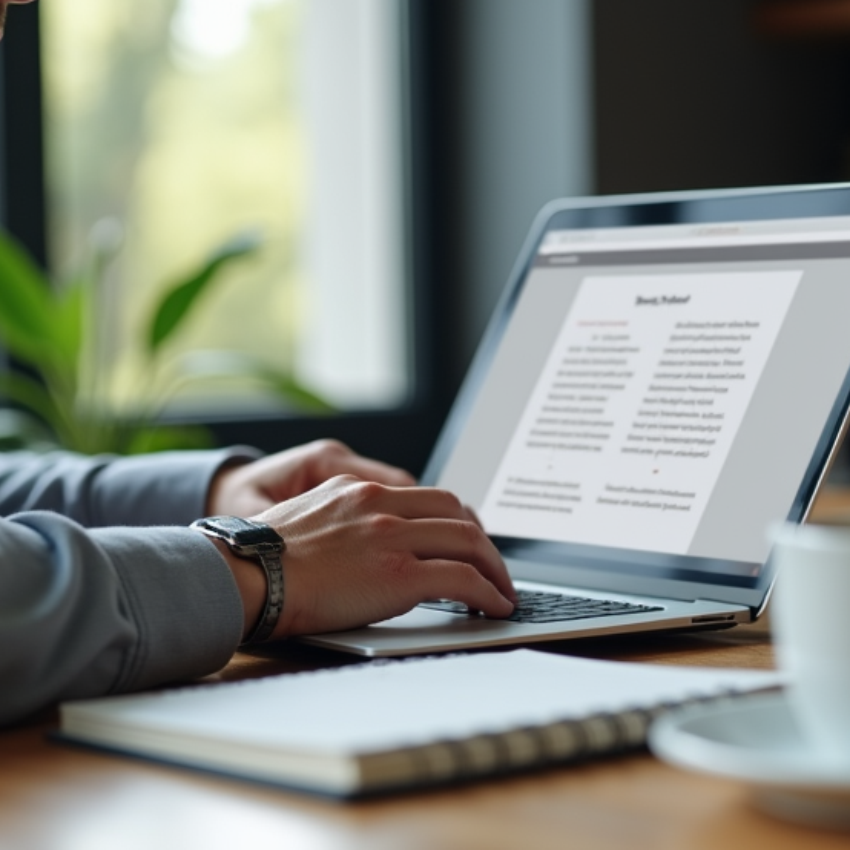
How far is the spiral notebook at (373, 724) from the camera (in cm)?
67.7
